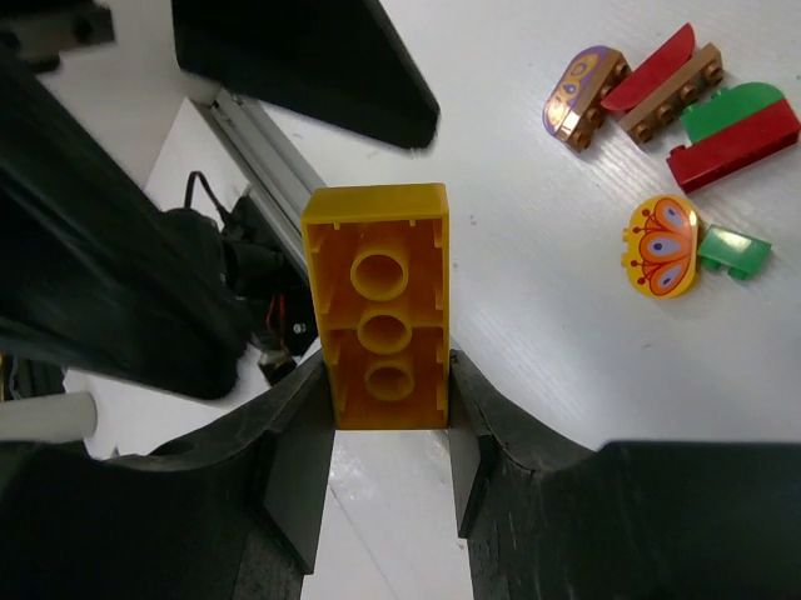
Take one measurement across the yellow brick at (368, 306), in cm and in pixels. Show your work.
True span: about 3.1 cm
Endpoints: (314, 306), (448, 306)
Span in the image = 448 - 314 = 134 px
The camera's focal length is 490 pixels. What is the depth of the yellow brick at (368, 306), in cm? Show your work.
Distance from the camera = focal length * true span / span in the image = 490 * 3.1 / 134 = 11.3 cm
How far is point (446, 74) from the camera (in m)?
0.424
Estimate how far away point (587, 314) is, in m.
0.353
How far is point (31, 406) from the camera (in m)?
0.744
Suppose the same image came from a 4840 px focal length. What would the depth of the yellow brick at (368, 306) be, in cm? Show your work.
Distance from the camera = focal length * true span / span in the image = 4840 * 3.1 / 134 = 112.0 cm
